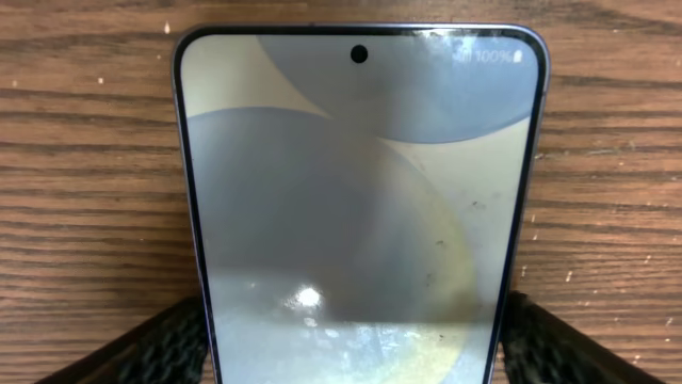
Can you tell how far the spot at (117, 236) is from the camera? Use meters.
About 0.090 m
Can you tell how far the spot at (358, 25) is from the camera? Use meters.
About 0.073 m
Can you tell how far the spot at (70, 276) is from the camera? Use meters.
About 0.093 m
